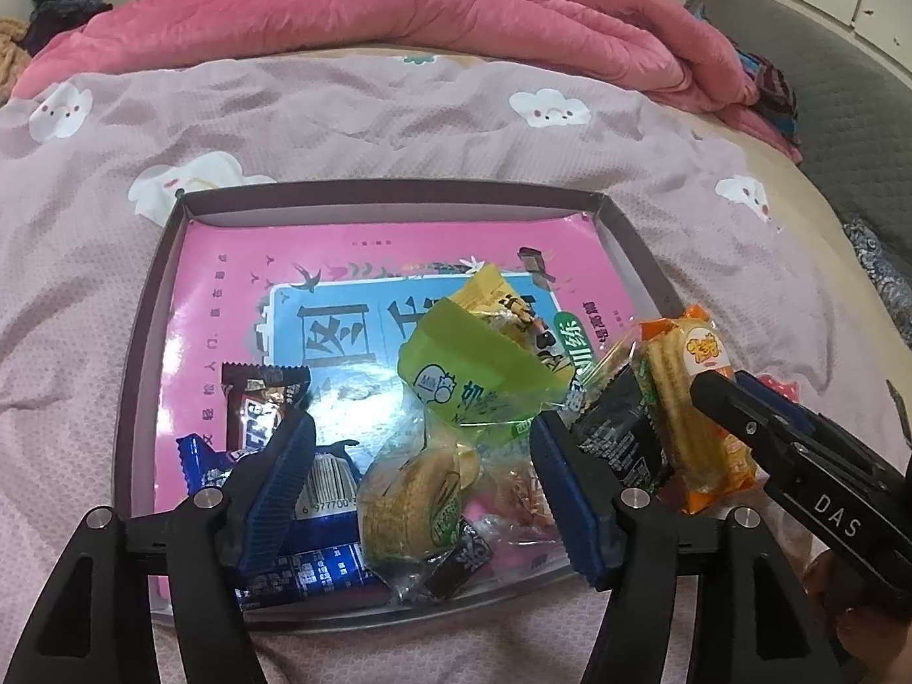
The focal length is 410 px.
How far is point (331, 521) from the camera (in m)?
0.118
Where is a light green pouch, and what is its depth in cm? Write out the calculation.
Location: (469, 372)
Edge pixels: (443, 420), (508, 339)
Span in pixels = √((508 − 443)² + (420 − 339)²) = 104 px
Physical span ≈ 3.9 cm
Depth = focal length × physical span / span in pixels = 410 × 3.9 / 104 = 15.4 cm
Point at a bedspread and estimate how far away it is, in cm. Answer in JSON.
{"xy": [550, 10], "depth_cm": 56.6}
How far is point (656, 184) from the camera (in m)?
0.328
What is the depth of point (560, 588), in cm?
14.1
